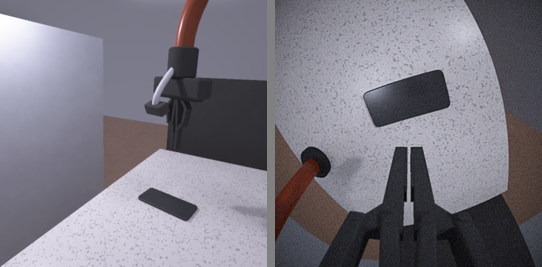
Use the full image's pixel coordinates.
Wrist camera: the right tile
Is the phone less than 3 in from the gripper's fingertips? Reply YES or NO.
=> NO
